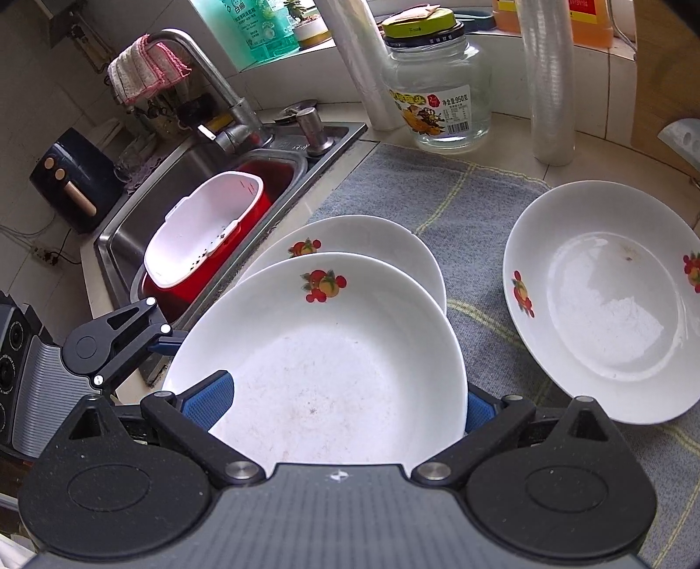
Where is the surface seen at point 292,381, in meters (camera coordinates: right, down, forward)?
(-0.026, 0.045, 0.177)

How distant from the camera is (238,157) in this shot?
505 mm

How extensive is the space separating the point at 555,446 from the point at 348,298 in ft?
0.428

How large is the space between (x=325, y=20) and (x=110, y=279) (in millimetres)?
552

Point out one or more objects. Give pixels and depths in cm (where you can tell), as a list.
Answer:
- grey mat (442,193): 28.2 cm
- sink (210,175)

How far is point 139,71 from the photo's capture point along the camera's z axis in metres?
0.344

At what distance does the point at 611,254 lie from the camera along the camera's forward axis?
17.9cm

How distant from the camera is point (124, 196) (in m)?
0.775

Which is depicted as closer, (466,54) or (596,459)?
(596,459)

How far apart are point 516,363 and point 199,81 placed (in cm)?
87.1

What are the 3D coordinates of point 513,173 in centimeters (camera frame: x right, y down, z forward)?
(16.2, -11.9, 25.7)

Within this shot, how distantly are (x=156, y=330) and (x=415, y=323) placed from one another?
0.171 meters

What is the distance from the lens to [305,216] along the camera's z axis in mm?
344

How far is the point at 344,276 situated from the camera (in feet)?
0.565

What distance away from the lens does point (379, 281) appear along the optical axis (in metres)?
0.159

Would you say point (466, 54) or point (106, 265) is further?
point (106, 265)

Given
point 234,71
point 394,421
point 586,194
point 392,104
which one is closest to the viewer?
point 394,421

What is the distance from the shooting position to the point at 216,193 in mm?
497
